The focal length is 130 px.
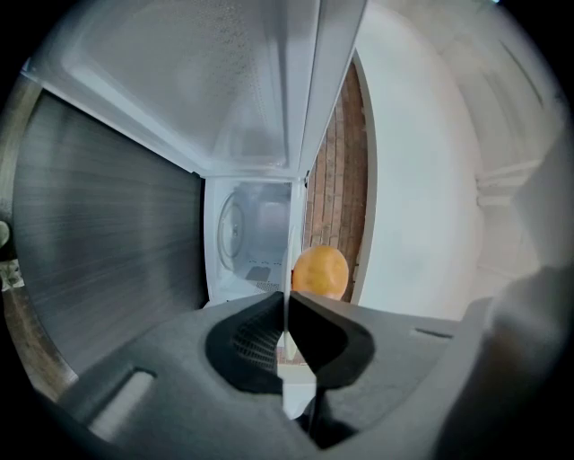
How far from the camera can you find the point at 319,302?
85mm

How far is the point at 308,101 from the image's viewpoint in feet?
0.286

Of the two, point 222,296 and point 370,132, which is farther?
point 370,132

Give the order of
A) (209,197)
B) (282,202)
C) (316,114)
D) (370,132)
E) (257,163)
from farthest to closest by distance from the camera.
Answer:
(370,132)
(282,202)
(209,197)
(257,163)
(316,114)

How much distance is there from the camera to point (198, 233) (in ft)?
0.993

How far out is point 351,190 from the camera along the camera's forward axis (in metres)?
0.752

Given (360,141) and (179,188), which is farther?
(360,141)

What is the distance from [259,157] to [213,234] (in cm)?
20.4

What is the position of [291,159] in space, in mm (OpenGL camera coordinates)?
(7, 107, -199)

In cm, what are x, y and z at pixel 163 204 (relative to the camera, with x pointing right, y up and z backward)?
(-22.5, 4.2, -19.4)

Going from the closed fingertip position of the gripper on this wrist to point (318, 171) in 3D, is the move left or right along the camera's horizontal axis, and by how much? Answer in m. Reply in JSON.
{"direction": "right", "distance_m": 0.175}

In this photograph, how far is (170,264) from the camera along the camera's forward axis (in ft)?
0.706

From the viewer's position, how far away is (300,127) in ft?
0.400

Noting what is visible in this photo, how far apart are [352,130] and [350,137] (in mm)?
59

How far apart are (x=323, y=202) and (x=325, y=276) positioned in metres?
0.685

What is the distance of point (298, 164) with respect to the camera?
0.213 metres

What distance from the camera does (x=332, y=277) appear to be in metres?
0.128

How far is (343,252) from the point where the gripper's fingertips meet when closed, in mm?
765

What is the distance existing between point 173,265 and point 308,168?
1.065 ft

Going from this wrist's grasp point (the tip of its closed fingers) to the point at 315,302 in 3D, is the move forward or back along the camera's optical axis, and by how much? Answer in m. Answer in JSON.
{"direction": "back", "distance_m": 0.024}

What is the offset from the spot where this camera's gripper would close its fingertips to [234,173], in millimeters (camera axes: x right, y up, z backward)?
(-125, 173, -168)

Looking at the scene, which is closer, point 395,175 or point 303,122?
point 303,122

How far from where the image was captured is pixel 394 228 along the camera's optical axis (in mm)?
639

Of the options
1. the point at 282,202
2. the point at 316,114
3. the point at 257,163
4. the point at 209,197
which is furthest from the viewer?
the point at 282,202

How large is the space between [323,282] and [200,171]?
1.024 feet

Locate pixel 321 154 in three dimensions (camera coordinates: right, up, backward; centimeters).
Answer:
(20.2, 43.6, -73.2)

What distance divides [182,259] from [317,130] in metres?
0.337
